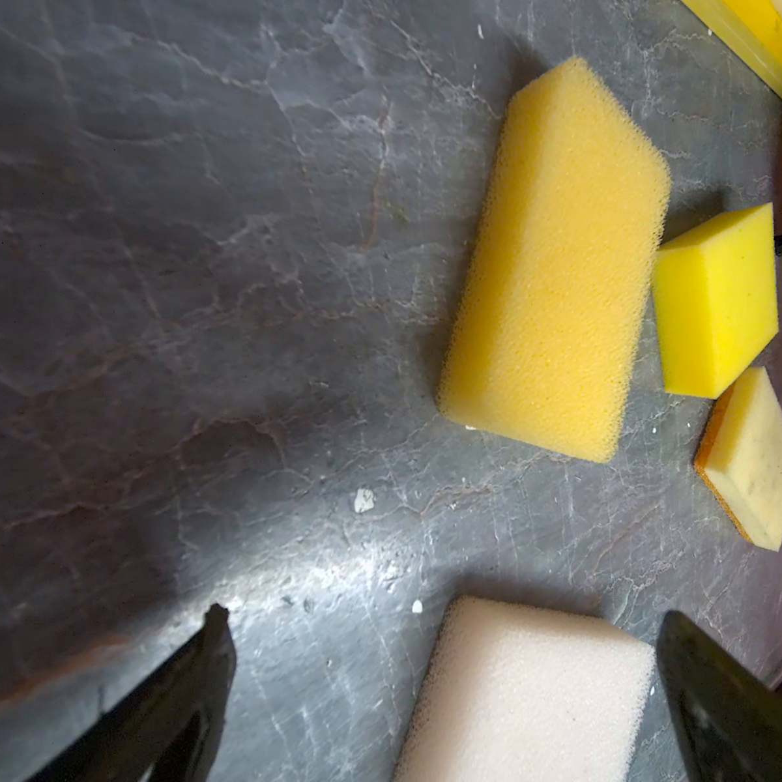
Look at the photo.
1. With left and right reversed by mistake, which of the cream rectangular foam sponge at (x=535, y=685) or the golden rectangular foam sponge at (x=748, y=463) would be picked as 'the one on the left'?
the golden rectangular foam sponge
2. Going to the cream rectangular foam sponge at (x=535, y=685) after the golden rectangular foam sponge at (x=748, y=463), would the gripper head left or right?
left
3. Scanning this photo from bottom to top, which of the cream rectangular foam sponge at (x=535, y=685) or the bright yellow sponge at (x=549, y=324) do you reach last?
the bright yellow sponge
